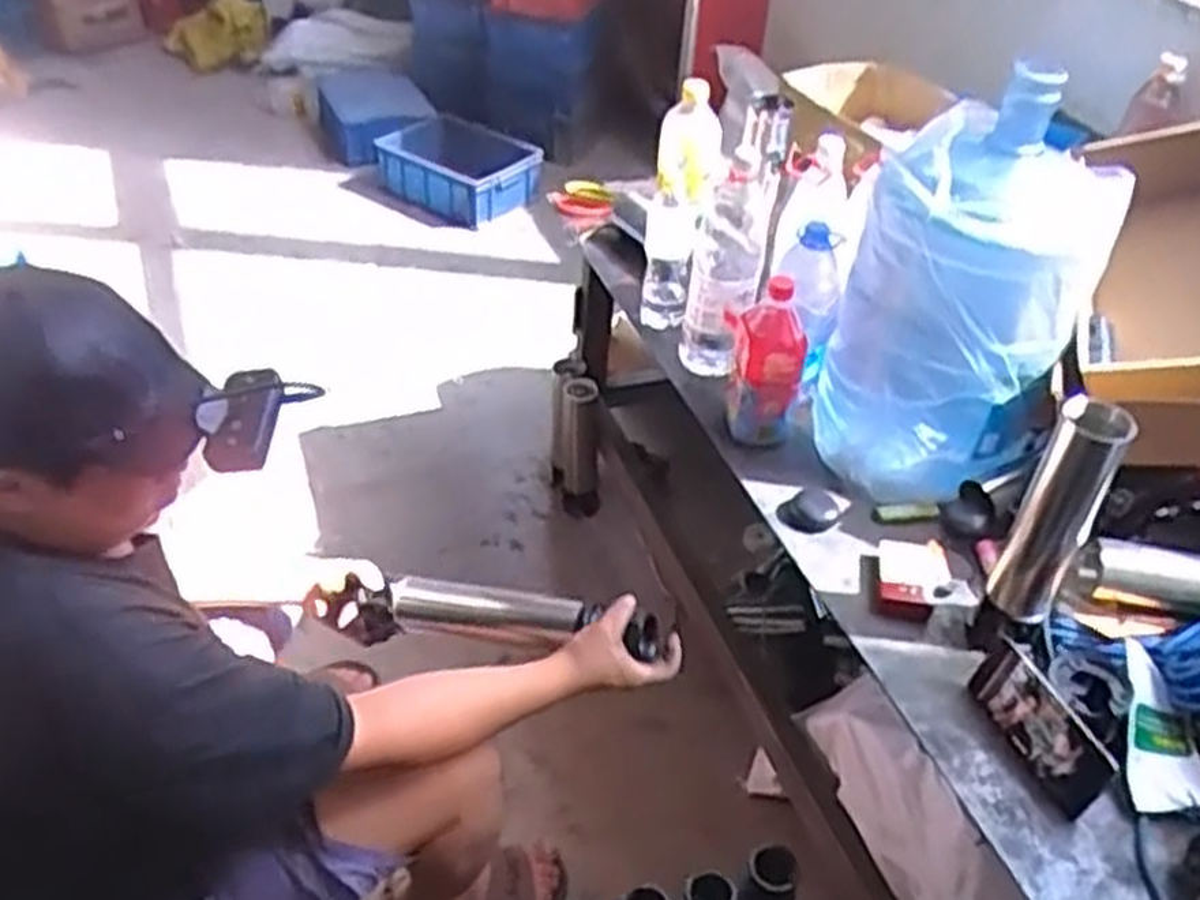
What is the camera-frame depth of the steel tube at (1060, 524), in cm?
105.9
